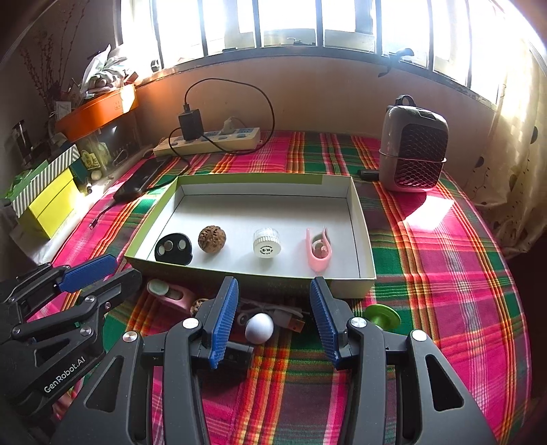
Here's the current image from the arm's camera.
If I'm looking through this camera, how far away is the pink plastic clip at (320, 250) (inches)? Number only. 7.9
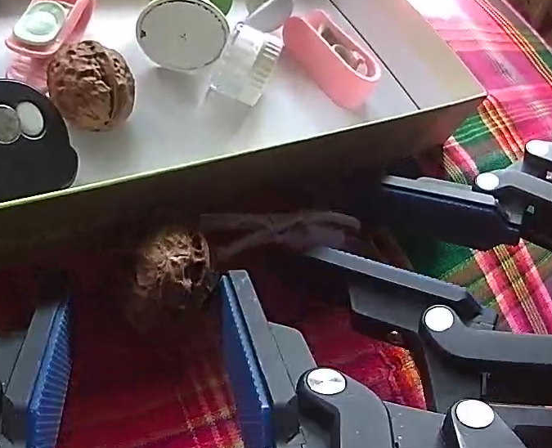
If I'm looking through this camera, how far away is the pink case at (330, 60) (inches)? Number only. 7.9
